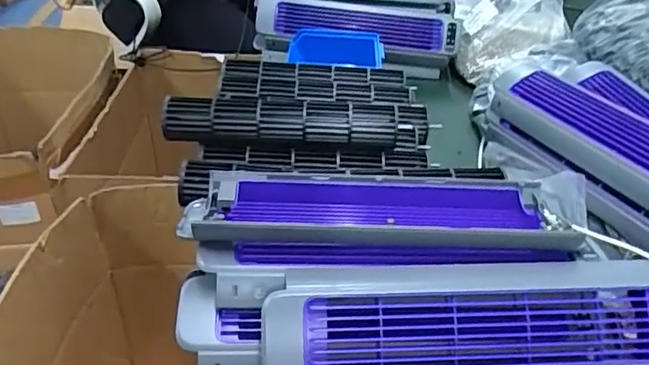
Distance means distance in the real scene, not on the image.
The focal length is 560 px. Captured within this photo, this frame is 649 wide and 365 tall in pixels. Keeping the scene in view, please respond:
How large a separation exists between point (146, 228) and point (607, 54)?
0.75 metres

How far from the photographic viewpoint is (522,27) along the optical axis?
825mm

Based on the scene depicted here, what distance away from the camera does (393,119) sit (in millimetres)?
556

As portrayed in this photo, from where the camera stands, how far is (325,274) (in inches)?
14.96

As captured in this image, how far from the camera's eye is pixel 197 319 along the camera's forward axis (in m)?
0.39

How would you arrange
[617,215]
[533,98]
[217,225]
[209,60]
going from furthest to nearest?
1. [209,60]
2. [533,98]
3. [617,215]
4. [217,225]

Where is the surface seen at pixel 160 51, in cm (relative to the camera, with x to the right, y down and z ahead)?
(-34.5, -27.5, 117.1)

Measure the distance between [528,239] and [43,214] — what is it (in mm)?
910

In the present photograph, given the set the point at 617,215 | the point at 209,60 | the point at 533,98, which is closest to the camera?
the point at 617,215

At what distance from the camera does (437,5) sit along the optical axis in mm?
844

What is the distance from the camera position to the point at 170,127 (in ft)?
1.75

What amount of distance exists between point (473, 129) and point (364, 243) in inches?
16.31

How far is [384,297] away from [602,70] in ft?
1.54

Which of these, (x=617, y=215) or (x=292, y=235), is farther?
(x=617, y=215)

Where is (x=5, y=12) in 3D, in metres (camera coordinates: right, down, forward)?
(-1.313, -0.701, 2.290)

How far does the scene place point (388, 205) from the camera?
0.44 m

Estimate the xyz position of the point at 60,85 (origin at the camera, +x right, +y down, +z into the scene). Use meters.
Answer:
(-0.617, -0.226, 1.298)

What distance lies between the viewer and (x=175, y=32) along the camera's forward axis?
129.1cm

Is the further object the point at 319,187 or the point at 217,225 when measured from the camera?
the point at 319,187

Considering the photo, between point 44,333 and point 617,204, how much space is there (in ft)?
2.40

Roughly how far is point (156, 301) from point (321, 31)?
58.4cm

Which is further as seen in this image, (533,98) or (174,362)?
(174,362)

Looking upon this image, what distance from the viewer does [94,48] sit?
4.020 ft
